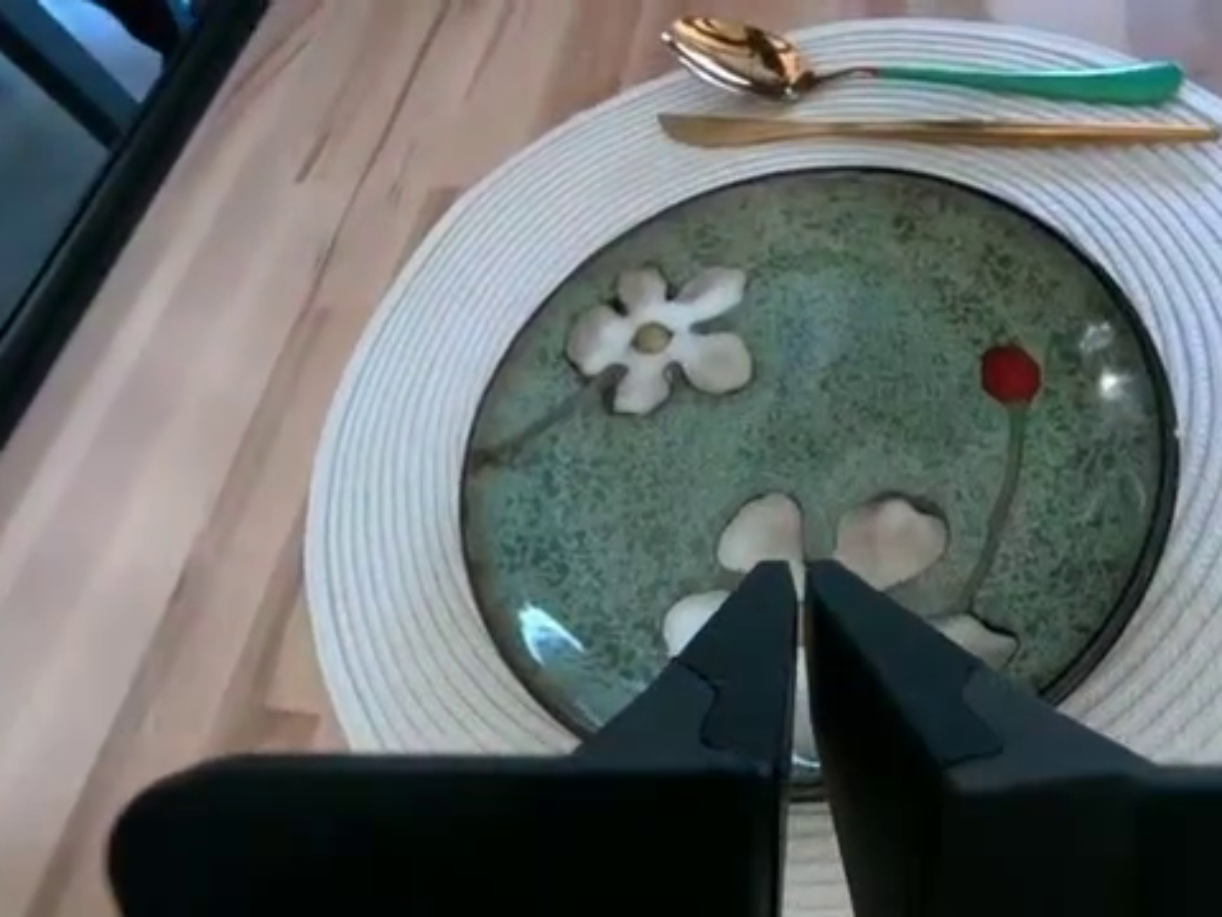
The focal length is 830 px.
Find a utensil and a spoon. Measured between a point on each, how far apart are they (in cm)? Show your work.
Utensil: pixel (693, 128), depth ≈ 36.0 cm
Spoon: pixel (734, 54), depth ≈ 34.4 cm
Offset across the image ≈ 3.0 cm
Depth offset = 36.0 - 34.4 = 1.6 cm
Distance = √(offset across the image² + depth offset²) = √(3.0² + 1.6²) = 3.4 cm
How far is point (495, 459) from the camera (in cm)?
27.3
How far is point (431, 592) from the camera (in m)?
0.28
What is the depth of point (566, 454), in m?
0.28
